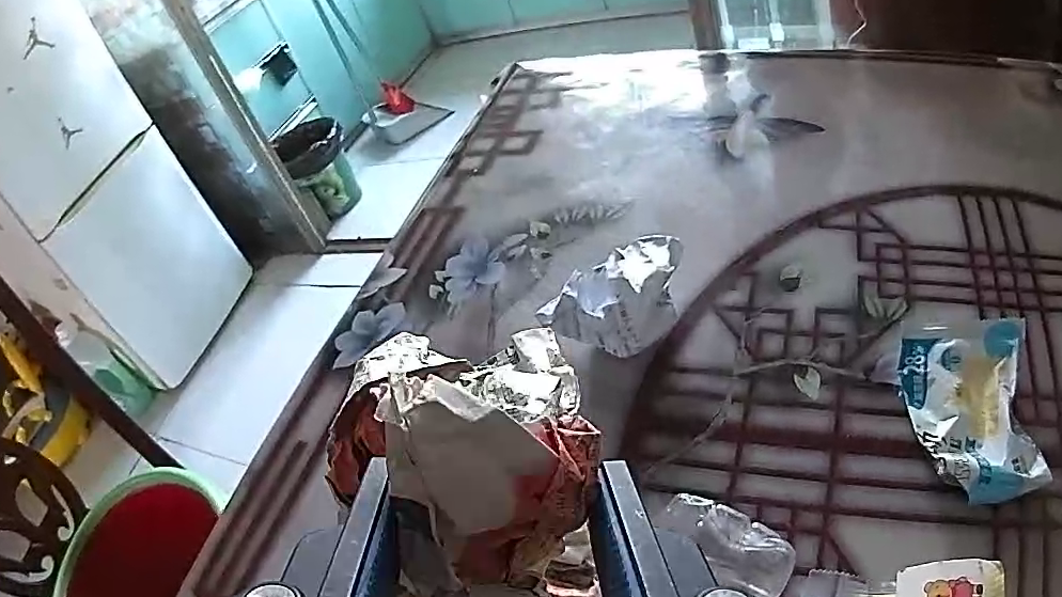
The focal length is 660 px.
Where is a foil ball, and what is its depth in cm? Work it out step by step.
Location: (623, 293)
Endpoints: (594, 265), (662, 334)
Size in the image = sqrt((662 - 594)**2 + (334 - 265)**2) = 97 px
Real size ~ 5.4 cm
Depth = focal length * real size / size in the image = 660 * 5.4 / 97 = 36.7 cm
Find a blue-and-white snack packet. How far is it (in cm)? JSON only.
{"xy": [970, 410], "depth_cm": 26.0}
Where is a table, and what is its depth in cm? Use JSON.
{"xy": [810, 143], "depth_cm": 45.4}
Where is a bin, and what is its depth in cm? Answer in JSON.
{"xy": [137, 549], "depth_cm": 56.9}
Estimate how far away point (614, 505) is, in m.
0.104
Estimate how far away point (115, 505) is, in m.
0.546
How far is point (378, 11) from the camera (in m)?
2.468
